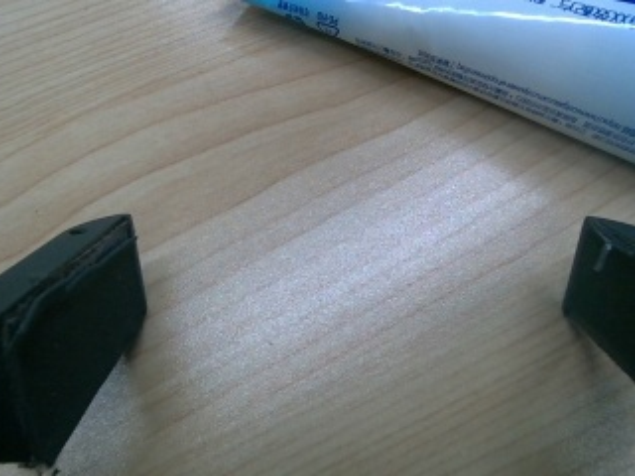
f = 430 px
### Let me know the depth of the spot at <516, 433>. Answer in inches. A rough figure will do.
3

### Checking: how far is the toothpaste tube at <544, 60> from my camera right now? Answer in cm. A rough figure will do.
10

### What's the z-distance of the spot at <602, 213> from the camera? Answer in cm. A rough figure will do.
11

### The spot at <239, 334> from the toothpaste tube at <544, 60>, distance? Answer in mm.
93

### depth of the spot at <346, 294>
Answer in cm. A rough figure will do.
10

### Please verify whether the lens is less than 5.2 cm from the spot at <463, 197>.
No

